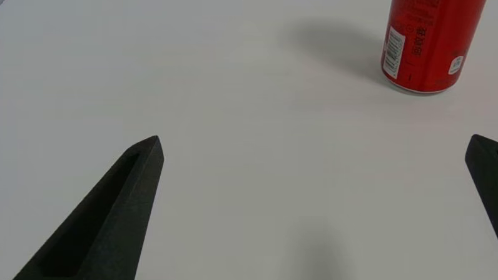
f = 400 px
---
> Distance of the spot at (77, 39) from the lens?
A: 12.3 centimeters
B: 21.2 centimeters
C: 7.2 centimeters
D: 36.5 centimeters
D
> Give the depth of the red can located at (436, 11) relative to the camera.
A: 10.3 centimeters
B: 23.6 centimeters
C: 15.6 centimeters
B
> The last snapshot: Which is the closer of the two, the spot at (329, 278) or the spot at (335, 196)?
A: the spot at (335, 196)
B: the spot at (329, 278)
B
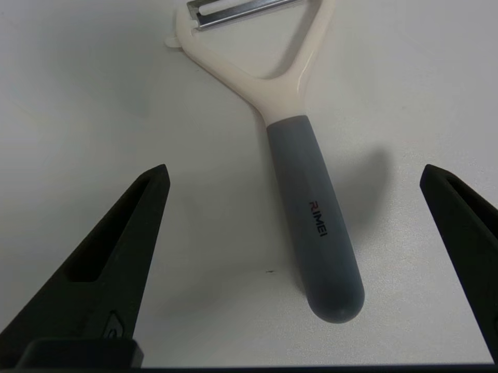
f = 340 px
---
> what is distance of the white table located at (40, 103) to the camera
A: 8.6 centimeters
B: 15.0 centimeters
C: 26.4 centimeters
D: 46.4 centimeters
B
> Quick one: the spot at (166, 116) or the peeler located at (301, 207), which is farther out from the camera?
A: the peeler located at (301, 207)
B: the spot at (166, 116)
B
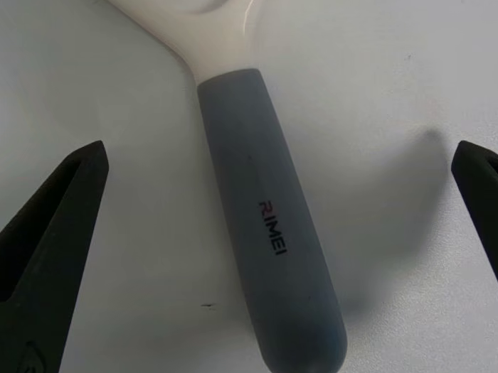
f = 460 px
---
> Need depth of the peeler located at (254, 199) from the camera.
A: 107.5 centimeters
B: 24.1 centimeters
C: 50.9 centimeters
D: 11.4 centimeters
D
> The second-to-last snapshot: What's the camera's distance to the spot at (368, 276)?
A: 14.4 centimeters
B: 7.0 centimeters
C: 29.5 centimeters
A
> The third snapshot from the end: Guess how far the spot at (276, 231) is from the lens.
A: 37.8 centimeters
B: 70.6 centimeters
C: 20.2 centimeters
C
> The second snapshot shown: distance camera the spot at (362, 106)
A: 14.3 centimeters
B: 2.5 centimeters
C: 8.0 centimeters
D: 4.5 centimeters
A
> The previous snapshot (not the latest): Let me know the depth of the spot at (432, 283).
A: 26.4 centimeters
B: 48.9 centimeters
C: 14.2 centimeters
C
